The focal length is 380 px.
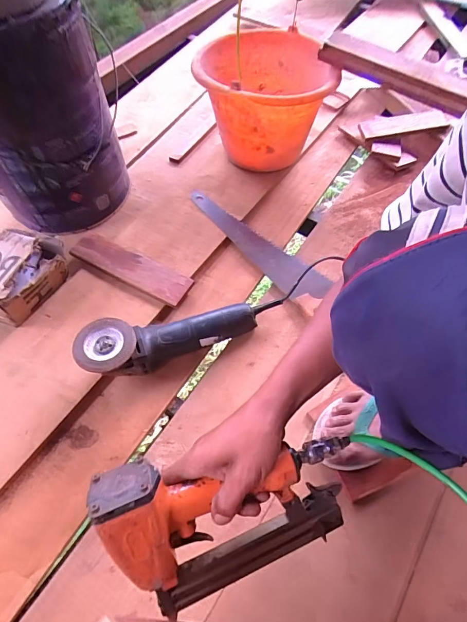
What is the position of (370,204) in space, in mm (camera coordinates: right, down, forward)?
(296, -230, 821)

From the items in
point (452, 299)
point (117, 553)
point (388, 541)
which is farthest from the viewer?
point (388, 541)

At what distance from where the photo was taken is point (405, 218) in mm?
372

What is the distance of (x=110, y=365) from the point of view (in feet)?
1.803

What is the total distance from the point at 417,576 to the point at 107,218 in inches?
31.30

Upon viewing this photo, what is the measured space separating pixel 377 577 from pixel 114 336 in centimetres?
48.2

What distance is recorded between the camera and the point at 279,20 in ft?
3.460

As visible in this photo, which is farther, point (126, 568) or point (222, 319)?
point (222, 319)

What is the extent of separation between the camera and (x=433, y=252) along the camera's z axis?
0.199m

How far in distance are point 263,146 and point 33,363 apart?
605 millimetres

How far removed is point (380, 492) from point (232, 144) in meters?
0.682

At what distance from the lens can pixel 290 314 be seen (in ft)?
2.248

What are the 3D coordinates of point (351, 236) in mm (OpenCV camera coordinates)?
(242, -154, 783)

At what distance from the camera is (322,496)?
42.4 cm

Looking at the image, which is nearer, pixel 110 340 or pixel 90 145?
pixel 110 340

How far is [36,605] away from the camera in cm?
47.8

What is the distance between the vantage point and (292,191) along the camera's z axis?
0.872 metres

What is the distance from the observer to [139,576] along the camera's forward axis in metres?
0.346

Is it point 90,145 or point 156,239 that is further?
point 156,239

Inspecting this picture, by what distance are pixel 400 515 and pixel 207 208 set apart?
64.3 centimetres

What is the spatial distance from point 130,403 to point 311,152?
708 mm

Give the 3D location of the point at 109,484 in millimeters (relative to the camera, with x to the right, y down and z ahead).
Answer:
(-112, 158, 346)

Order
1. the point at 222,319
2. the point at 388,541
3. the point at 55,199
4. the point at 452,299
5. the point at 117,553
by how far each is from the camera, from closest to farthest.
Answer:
1. the point at 452,299
2. the point at 117,553
3. the point at 388,541
4. the point at 222,319
5. the point at 55,199
